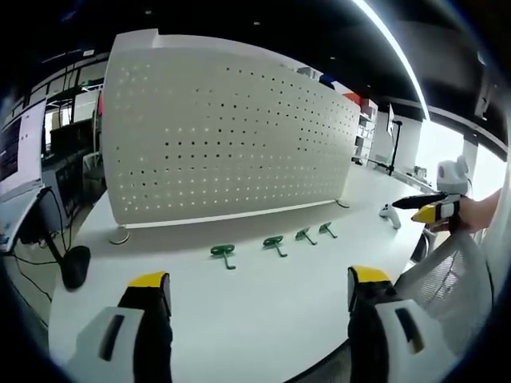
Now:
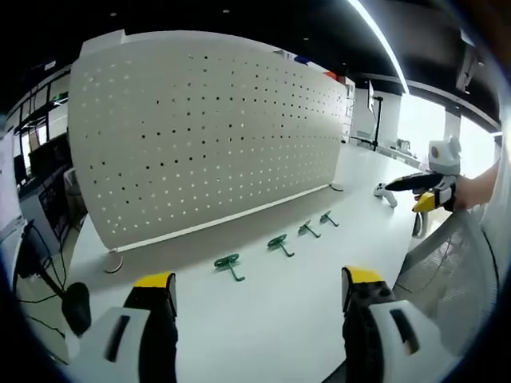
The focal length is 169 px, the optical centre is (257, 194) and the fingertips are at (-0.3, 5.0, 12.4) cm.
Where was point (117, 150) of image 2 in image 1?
[142, 139]
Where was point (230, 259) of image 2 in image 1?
[226, 249]
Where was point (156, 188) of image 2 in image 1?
[172, 177]
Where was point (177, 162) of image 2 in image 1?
[193, 157]
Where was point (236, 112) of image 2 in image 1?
[252, 121]
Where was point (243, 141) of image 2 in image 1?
[255, 148]
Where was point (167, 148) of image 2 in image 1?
[185, 144]
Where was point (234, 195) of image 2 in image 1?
[240, 195]
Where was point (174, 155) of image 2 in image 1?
[191, 151]
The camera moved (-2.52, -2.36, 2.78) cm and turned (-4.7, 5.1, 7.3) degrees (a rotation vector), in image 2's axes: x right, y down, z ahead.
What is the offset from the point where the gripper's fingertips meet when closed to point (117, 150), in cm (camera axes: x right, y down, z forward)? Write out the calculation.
Match in image 1: (142, 139)
Lens distortion: too large to triangulate
Depth by eye: about 18.9 cm
Right of the camera: about -21.9 cm
Down from the camera: about -6.9 cm
From the fingertips = (right, down, depth) - fingertips = (-21.9, -6.9, 18.9) - (-0.3, 5.0, 12.4) = (-21.6, -11.9, 6.5) cm
Is that point where the fingertips would close? no
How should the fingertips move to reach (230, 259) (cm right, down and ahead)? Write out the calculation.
Match in image 1: (226, 249)
Lens distortion: small
Corrected for the turn = (226, 249) rotated by (4.7, -5.1, -7.3) degrees = (218, 239)
Parallax in y = 239 - 259 = -20 px
Pixels from centre = 239 - 194 = 45 px
Depth = (focal length * move down - pixels from centre * move ahead) / parallax = (169 * (-2.36) - 45 * 2.78) / (-20) = (-398.84 - 125.1) / (-20) = -523.94 / (-20) = 26.2 cm
Right of the camera: about -4.4 cm
Down from the camera: about 10.6 cm
From the fingertips = (right, down, depth) - fingertips = (-4.4, 10.6, 26.2) - (-0.3, 5.0, 12.4) = (-4.1, 5.6, 13.8) cm
Is that point where the fingertips would close? no
